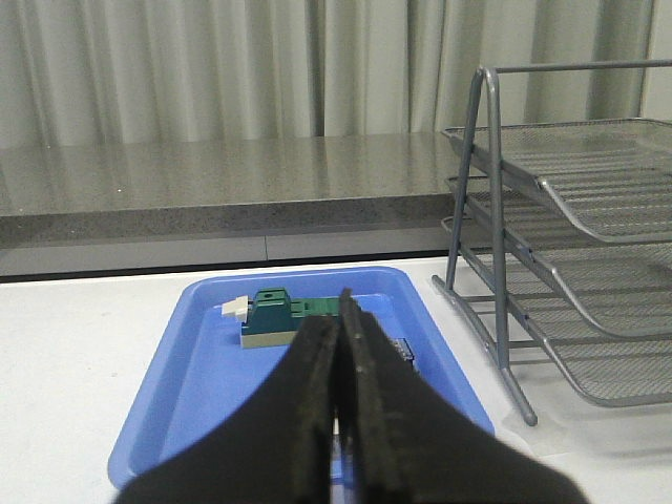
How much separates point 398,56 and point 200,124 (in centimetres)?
47.9

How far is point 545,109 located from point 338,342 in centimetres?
115.8

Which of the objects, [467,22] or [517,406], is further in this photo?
[467,22]

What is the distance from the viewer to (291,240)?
2.401ft

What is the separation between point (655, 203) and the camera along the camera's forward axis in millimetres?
435

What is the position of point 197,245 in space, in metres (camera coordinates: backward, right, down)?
(-0.721, -0.194, 0.023)

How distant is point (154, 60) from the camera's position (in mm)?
1173

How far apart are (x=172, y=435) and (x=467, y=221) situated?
38.7 centimetres

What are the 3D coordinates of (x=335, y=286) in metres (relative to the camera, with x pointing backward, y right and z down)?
(-0.627, -0.002, 0.070)

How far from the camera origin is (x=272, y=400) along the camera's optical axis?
0.081m

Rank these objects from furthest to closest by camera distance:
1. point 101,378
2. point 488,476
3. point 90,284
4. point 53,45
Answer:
point 53,45
point 90,284
point 101,378
point 488,476

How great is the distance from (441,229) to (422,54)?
1.886 ft

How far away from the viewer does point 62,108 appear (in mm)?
1166

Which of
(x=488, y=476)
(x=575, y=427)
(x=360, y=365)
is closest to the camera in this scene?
(x=488, y=476)

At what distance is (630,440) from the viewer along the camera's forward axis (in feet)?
1.283

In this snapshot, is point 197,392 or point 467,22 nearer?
point 197,392

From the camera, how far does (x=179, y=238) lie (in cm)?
71.4

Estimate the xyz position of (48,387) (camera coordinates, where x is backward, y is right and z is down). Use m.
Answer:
(-0.478, -0.265, 0.147)

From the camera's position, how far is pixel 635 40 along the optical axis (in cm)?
113.6

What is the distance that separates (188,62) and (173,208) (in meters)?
0.573

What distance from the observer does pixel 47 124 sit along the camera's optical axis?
1.200m

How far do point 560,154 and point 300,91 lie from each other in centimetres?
69.7

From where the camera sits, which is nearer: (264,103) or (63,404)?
(63,404)
